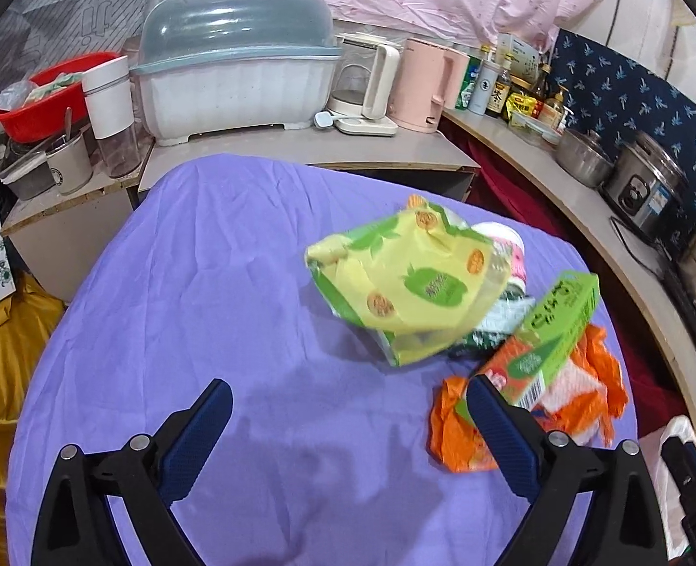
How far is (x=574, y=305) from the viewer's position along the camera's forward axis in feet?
0.613

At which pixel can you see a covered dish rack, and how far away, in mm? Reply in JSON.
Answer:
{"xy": [236, 72], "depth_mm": 382}

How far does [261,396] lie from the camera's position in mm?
190

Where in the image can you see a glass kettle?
(366, 96)

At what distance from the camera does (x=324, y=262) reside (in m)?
0.198

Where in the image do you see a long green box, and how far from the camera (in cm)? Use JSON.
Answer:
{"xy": [553, 327], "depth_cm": 18.5}

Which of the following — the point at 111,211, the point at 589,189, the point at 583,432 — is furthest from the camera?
the point at 589,189

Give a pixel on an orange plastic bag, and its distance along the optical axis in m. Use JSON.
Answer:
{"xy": [462, 438], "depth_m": 0.181}

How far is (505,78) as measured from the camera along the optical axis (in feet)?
2.314

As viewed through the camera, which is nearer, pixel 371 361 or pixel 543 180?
pixel 371 361

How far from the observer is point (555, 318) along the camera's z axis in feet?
0.626

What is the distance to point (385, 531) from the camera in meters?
0.142

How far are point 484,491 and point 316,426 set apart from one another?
0.460 ft

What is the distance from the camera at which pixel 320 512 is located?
146 millimetres

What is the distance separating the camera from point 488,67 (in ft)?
2.117

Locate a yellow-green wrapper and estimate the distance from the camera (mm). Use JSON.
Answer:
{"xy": [409, 288], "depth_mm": 190}

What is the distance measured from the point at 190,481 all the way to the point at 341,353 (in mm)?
166

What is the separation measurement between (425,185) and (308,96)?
0.319 m

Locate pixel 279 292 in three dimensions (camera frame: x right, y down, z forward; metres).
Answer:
(-0.058, 0.008, 0.249)

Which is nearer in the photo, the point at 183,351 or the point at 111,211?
the point at 183,351

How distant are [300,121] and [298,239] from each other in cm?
37.6

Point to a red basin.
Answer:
[44, 104]

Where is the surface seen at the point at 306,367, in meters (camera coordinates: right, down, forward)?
(-0.030, 0.062, 0.211)
